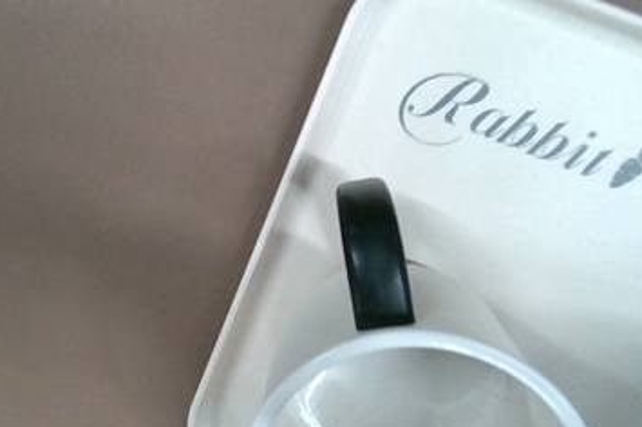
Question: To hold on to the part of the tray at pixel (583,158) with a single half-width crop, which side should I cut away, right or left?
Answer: Left.

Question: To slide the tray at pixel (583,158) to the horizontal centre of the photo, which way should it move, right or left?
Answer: Left.

